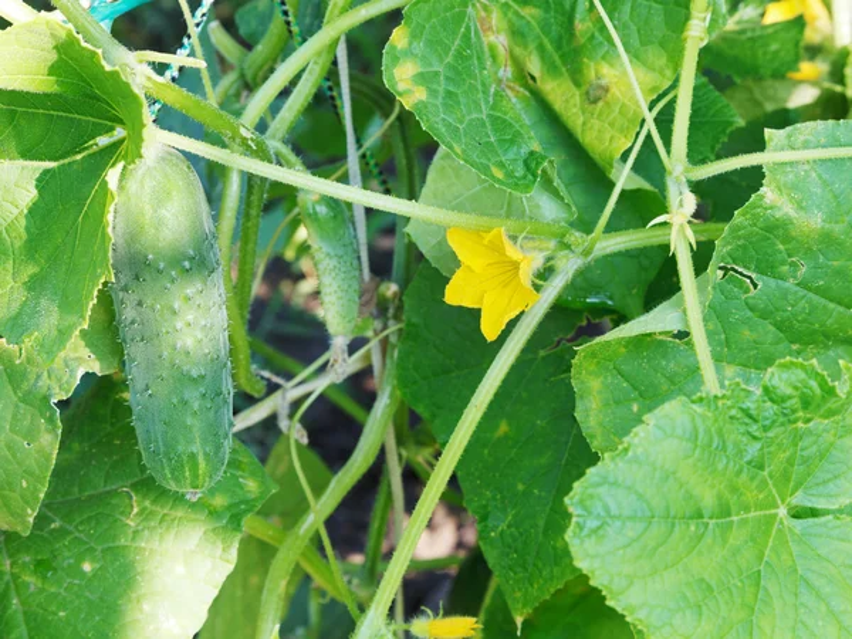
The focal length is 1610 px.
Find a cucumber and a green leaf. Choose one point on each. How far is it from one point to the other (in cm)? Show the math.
Cucumber: at (172, 321), depth ≈ 49.1 cm
Green leaf: at (503, 438), depth ≈ 59.5 cm
Offset across the image ≈ 11.5 cm
Depth offset = 59.5 - 49.1 = 10.4 cm
Total distance = √(offset across the image² + depth offset²) = √(11.5² + 10.4²) = 15.5 cm
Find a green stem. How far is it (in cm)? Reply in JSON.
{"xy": [359, 195], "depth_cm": 49.2}
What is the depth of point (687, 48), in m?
0.52
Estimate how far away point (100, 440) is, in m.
0.59
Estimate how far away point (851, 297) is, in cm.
51.1
